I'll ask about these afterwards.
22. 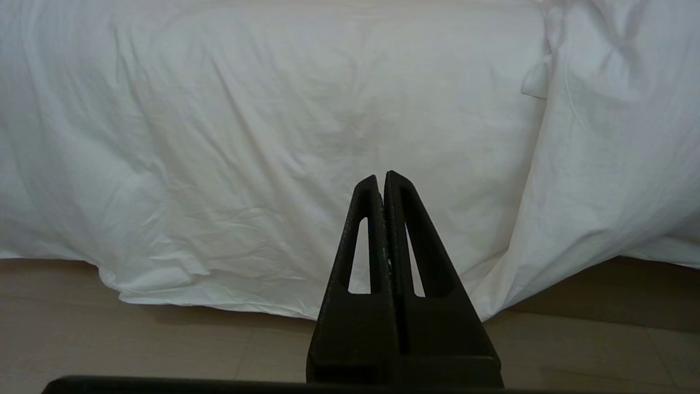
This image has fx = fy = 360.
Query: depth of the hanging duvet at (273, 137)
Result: Depth: 47.5 cm.
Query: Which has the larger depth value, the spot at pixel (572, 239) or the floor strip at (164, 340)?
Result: Probably the floor strip at (164, 340).
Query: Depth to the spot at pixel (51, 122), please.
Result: I'd estimate 52.9 cm.
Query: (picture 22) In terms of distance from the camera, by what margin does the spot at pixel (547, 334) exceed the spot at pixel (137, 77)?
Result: It's 28.5 cm deeper.
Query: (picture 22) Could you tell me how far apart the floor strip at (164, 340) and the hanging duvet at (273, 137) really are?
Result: Close to 55.2 cm.
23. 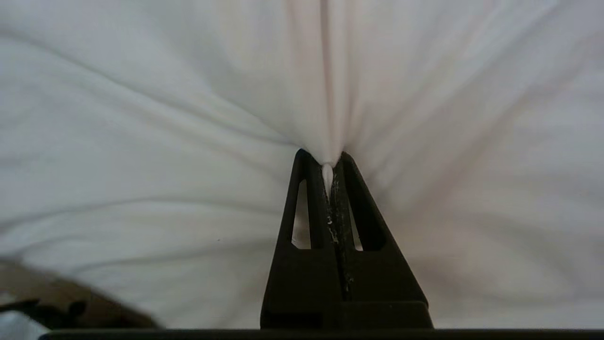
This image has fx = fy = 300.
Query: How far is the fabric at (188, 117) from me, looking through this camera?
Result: The fabric at (188, 117) sits about 15.0 cm away.
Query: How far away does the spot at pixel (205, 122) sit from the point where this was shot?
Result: The depth is 15.0 cm.
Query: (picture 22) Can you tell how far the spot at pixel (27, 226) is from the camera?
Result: The spot at pixel (27, 226) sits about 69.5 cm away.
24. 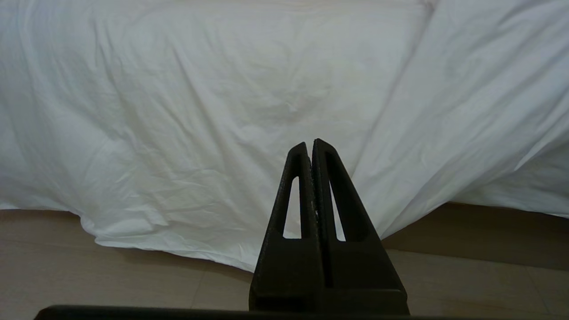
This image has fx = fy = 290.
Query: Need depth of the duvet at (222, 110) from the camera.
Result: Looks like 47.3 cm.
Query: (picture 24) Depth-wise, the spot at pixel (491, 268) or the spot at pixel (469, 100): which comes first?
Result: I'd say the spot at pixel (469, 100).
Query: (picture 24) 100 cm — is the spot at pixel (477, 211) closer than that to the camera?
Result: Yes
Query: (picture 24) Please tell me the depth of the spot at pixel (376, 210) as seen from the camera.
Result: Its depth is about 44.1 cm.
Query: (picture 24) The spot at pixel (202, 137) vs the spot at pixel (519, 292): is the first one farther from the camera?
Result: No
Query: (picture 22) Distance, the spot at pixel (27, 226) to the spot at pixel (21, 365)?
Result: Best guess: 29.2 cm.
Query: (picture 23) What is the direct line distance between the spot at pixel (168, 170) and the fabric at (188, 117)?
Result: Best guess: 2.9 cm.
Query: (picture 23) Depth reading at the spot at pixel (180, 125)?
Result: It's 15.1 cm away.
